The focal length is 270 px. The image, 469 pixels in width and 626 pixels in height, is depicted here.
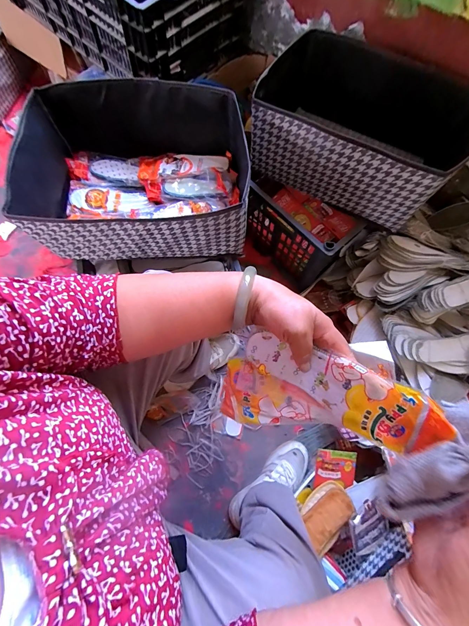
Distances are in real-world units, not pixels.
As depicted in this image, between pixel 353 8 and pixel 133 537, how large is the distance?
1101 mm

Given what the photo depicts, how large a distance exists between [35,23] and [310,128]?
1.06 meters

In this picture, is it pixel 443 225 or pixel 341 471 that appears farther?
pixel 443 225

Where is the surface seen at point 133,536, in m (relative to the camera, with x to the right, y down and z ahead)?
(-0.086, 0.190, 0.246)

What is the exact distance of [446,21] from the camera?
570mm

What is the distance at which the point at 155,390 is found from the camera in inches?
17.39

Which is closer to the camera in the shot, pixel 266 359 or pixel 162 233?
pixel 266 359

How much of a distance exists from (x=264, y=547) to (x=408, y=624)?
206 mm

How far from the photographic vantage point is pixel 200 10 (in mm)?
644

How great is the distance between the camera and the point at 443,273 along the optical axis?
71.8cm

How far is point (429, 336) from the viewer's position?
2.265 feet

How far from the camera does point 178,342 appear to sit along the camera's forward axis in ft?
1.08

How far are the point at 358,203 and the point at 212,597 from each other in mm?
712

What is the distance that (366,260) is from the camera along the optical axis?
0.76 m

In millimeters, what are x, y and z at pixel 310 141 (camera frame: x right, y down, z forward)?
(158, -355, 541)

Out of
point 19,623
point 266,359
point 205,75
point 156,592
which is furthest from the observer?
point 205,75

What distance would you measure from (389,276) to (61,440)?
75.7 centimetres

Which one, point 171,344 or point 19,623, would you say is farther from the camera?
point 171,344

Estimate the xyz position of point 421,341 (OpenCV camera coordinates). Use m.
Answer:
(0.468, 0.069, 0.668)

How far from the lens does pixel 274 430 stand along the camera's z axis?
774mm

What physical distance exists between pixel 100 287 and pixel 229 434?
0.59 meters

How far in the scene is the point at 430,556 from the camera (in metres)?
0.22

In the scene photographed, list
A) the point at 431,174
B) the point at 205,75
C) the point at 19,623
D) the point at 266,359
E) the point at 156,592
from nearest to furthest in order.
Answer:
1. the point at 19,623
2. the point at 156,592
3. the point at 266,359
4. the point at 431,174
5. the point at 205,75
